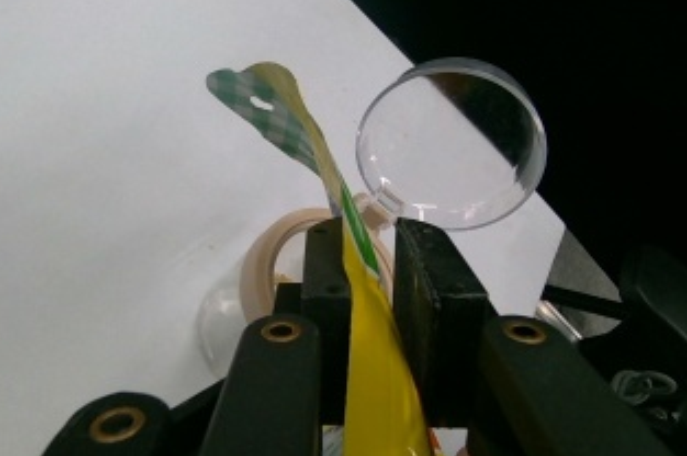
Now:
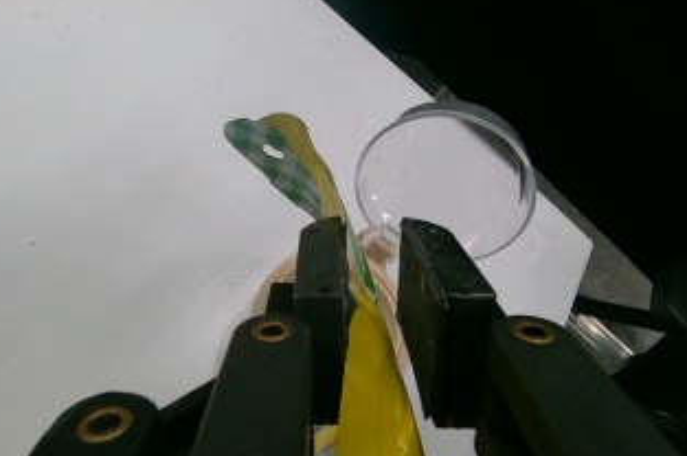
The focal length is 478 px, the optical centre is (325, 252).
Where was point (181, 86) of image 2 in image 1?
[161, 35]
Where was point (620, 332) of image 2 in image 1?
[570, 316]
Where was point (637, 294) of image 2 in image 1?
[589, 281]
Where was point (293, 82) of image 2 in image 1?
[279, 41]
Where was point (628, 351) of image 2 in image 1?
[577, 335]
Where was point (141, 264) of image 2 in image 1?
[116, 221]
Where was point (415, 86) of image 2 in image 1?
[403, 57]
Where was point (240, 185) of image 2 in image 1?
[222, 145]
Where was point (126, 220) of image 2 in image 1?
[99, 174]
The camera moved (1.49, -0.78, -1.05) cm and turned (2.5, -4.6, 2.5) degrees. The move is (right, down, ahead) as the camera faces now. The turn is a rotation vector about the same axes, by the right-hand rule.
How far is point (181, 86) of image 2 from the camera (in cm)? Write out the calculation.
Match in image 1: (161, 35)
Lens distortion: small
With the camera's turn undone = (161, 35) rotated by (-2.5, 4.6, -2.5) degrees = (197, 71)
Disparity in x = 197 - 181 = 16 px
Pixels from centre = 197 - 325 = -128 px
Depth = (focal length * move right - pixels from centre * move ahead) / disparity = (478 * 1.49 - (-128) * (-1.05)) / 16 = (712.22 - 134.4) / 16 = 577.82 / 16 = 36.1 cm
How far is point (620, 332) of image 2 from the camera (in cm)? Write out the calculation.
Match in image 1: (570, 316)
Lens distortion: small
With the camera's turn undone = (570, 316) rotated by (-2.5, 4.6, -2.5) degrees = (626, 329)
Disparity in x = 626 - 620 = 6 px, too small to triangulate
Depth by eye ~ 140.8 cm
